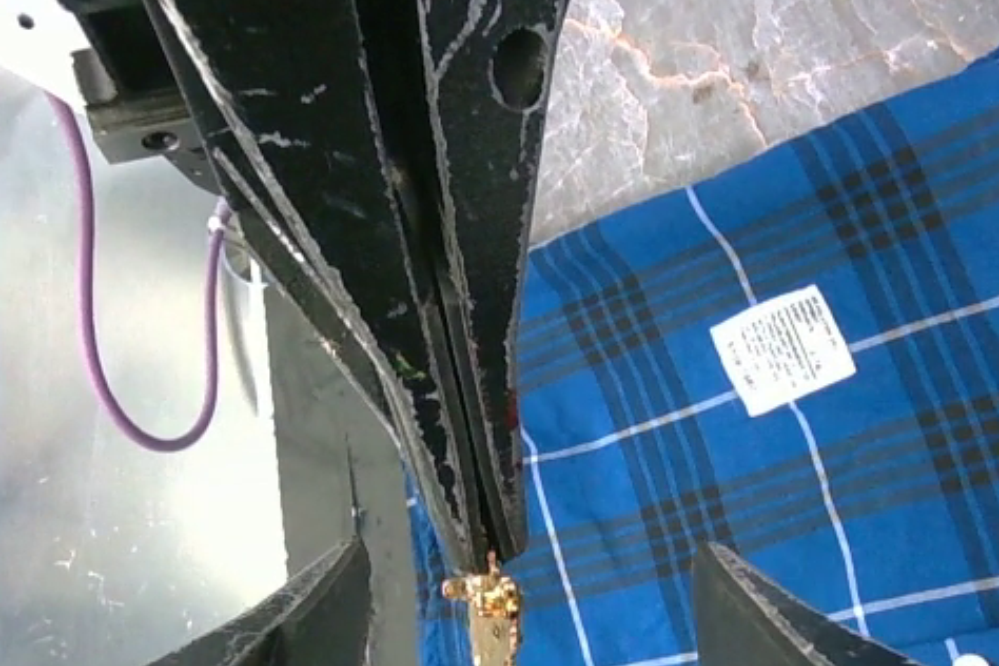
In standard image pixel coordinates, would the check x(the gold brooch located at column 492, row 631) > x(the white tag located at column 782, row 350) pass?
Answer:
No
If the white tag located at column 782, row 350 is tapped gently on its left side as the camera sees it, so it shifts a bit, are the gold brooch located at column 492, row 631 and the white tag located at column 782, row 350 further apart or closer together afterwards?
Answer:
Further apart
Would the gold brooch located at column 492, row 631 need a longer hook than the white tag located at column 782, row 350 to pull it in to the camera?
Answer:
No
